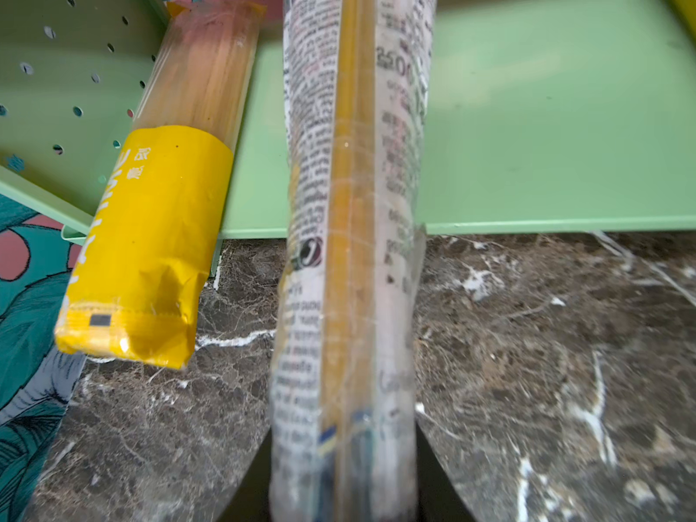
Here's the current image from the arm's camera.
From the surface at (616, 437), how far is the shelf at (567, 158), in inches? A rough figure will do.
8

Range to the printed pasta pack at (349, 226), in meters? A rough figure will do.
0.07

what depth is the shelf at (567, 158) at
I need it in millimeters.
156

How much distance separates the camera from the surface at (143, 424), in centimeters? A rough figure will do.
28

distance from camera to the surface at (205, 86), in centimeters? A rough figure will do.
19

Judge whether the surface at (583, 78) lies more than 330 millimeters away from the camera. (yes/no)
no

